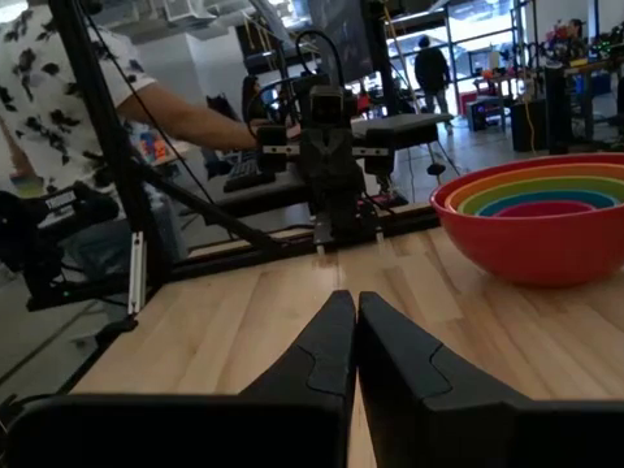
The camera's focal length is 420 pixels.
How far is the spot at pixel (555, 300) from me, looking through this camera? Tell me briefly. Answer: Roughly 44.5cm.
For this image, determine the depth of the spot at pixel (505, 319). Tell me briefly. Answer: It's 43.4cm away.
How far does the spot at pixel (235, 261) lie from the point of view of this shot? Tell me briefly. Answer: It's about 78.0cm away.
